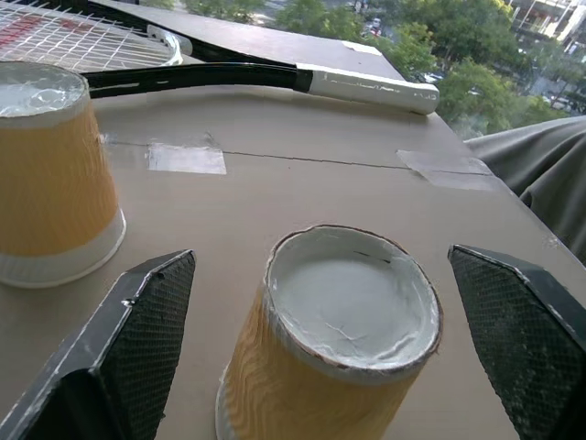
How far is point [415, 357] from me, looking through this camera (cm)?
8.6 cm
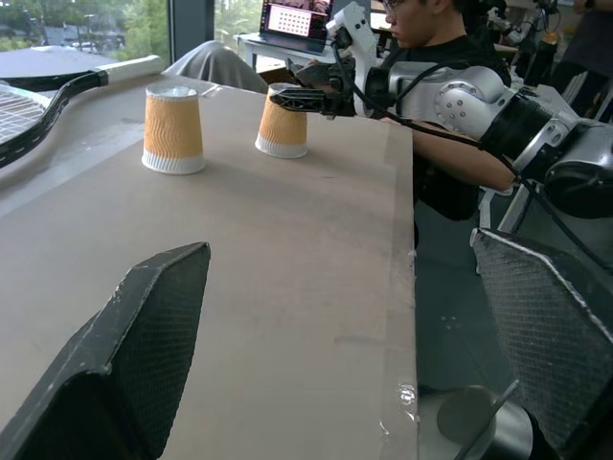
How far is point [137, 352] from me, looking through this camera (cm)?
6.3 cm
